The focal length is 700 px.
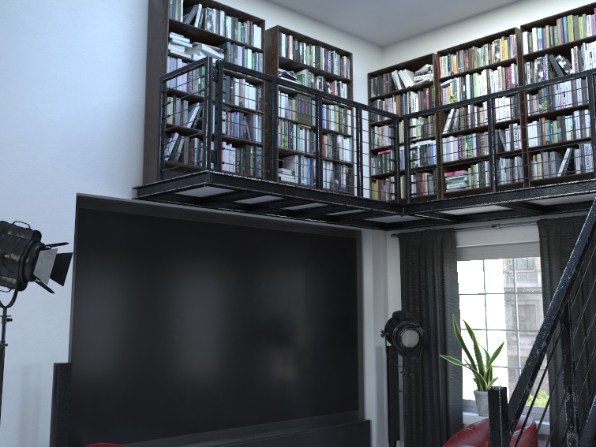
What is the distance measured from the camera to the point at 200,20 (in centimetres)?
573

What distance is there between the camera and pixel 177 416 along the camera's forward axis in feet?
18.7

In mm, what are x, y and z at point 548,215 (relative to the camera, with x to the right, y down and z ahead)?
(2247, -73, 6343)

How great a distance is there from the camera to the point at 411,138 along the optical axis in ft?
20.8

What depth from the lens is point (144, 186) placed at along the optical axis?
5.32 meters

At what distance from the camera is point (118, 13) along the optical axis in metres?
5.48

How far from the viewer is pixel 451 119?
22.5 ft

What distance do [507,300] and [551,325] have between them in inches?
182

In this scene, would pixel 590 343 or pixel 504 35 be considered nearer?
pixel 590 343

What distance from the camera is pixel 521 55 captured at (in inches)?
253

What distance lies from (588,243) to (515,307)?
429 cm

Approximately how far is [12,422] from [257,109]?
10.3ft

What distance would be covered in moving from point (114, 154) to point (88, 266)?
34.5 inches

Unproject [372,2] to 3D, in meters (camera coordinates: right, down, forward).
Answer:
(0.72, -2.15, 6.73)

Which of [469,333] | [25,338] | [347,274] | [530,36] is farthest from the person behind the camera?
[347,274]

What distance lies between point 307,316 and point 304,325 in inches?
3.7

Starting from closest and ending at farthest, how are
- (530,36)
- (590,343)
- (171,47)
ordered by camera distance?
1. (171,47)
2. (590,343)
3. (530,36)

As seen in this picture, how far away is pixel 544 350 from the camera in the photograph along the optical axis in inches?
87.4

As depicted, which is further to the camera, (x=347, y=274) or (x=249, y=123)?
(x=347, y=274)

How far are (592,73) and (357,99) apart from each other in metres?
2.77

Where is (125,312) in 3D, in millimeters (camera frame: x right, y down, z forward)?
(-1337, 692, 5432)

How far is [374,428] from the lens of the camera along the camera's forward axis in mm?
7216

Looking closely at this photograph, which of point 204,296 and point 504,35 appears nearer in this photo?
point 204,296
